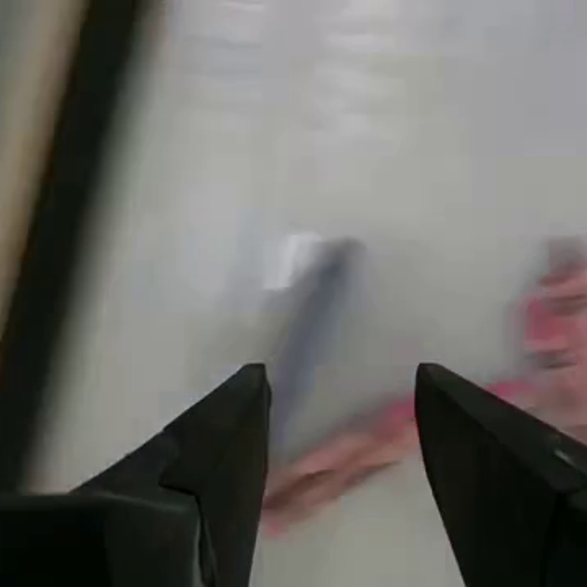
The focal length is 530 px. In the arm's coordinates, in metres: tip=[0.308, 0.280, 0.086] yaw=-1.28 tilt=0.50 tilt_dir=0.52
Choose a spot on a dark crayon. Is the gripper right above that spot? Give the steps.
Dark crayon: pixel (305, 326)
Going straight down, the gripper lands at: (351, 381)
Gap right in the picture: about -0.017 m
Gap up in the picture: about 0.021 m
Picture right, in the arm's axes = (cos(yaw), sin(yaw)) = (cos(-1.28), sin(-1.28)) = (0.287, -0.958)
Picture up, in the arm's axes = (-sin(yaw), cos(yaw)) = (0.958, 0.287)
Move = gap right * picture right + gap up * picture up = -0.017 * (0.287, -0.958) + 0.021 * (0.958, 0.287) = (0.015, 0.022) m
Target = tip + move = (0.308, 0.280) + (0.015, 0.022) = (0.323, 0.302) m
Distance to move = sqrt(0.015^2 + 0.022^2) = 0.027 m
Lined up (within 0.02 m)? 0.027 >= 0.02, so no
